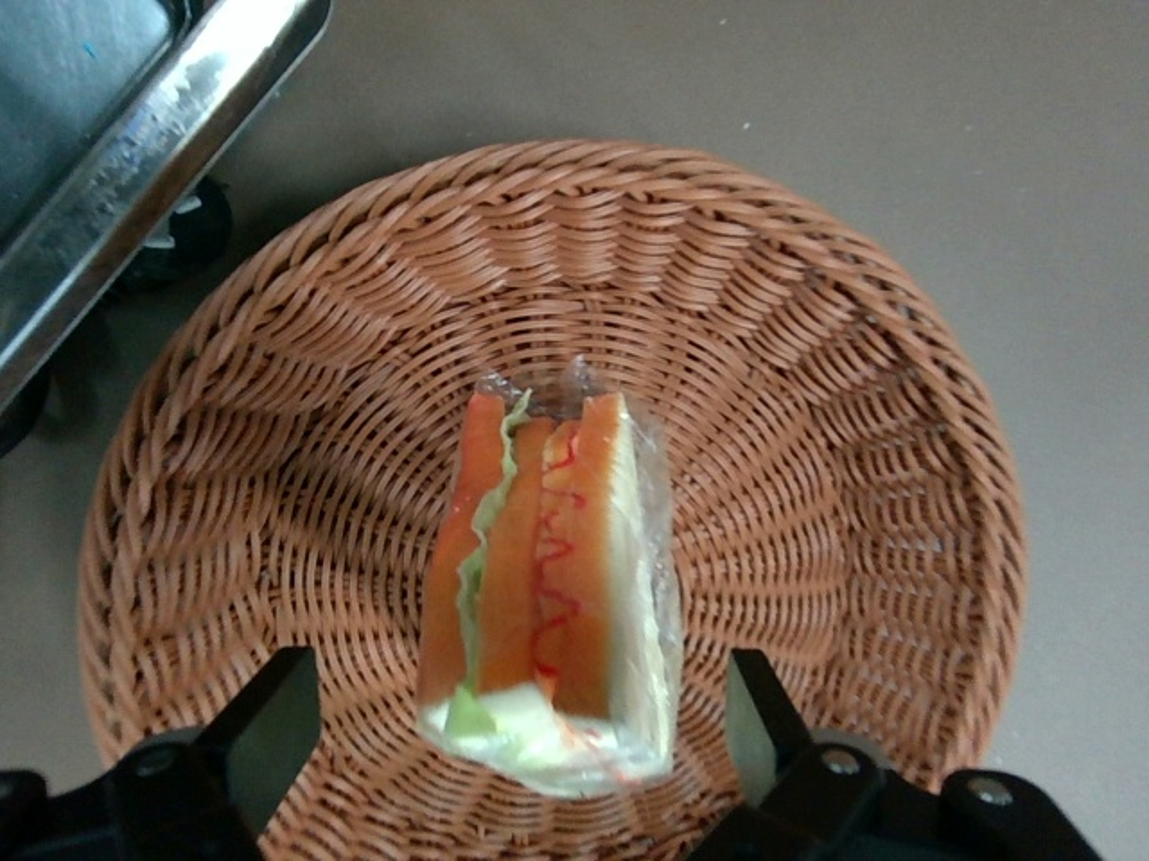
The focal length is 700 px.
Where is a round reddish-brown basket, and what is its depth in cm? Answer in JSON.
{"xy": [273, 488], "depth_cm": 23.6}
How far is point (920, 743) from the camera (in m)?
0.242
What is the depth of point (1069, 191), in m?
0.273
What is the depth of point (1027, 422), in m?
0.286
